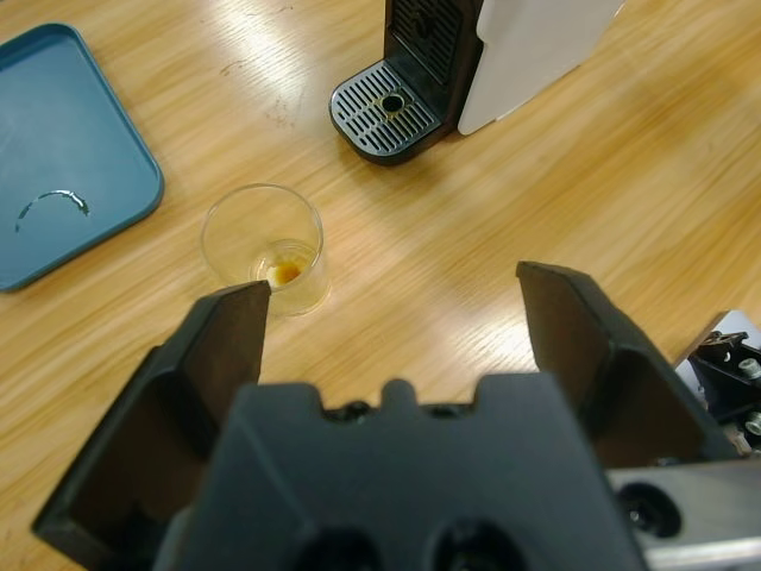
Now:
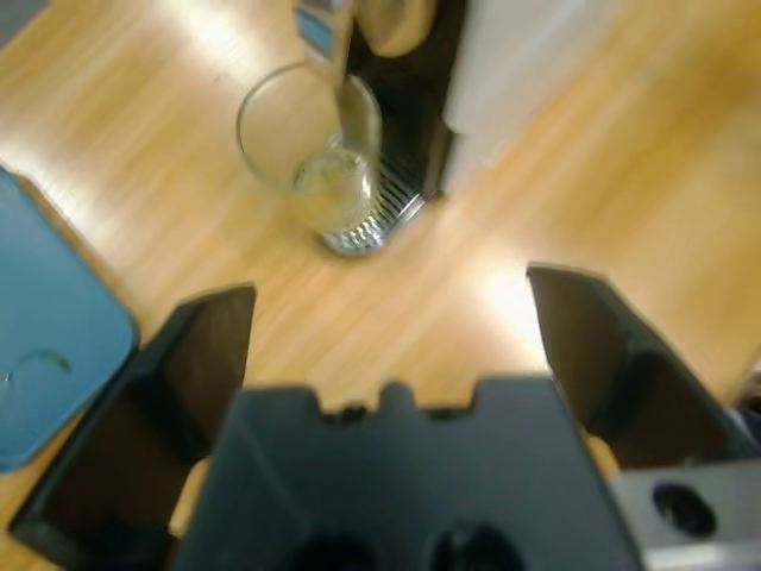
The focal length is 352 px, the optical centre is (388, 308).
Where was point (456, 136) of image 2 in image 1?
[484, 49]
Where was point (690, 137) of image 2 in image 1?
[665, 137]
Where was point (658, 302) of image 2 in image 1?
[624, 259]
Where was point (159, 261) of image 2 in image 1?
[198, 137]
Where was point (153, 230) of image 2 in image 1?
[199, 111]
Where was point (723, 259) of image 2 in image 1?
[683, 236]
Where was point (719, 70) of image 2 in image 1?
[696, 94]
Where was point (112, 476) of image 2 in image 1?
on the gripper
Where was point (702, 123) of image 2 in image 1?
[676, 129]
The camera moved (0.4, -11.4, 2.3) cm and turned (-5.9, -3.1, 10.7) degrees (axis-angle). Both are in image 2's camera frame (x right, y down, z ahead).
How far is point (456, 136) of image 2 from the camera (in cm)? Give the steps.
Match in image 1: (484, 49)
Lens distortion: small
Corrected for the turn = (484, 49) rotated by (5.9, 3.1, -10.7) degrees = (455, -33)
Parallax in y = -33 - 136 = -169 px
Pixels from centre = -33 - 308 = -341 px
Depth = (focal length * move down - pixels from centre * move ahead) / parallax = (352 * (-11.4) - (-341) * 2.3) / (-169) = (-4012.8 - (-784.3)) / (-169) = -3228.5 / (-169) = 19.1 cm
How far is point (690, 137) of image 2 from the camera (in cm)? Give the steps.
Match in image 1: (665, 137)
Lens distortion: small
Corrected for the turn = (665, 137) rotated by (5.9, 3.1, -10.7) degrees = (673, 23)
Parallax in y = 23 - 137 = -114 px
Pixels from centre = 23 - 308 = -285 px
Depth = (focal length * move down - pixels from centre * move ahead) / parallax = (352 * (-11.4) - (-285) * 2.3) / (-114) = (-4012.8 - (-655.5)) / (-114) = -3357.3 / (-114) = 29.5 cm
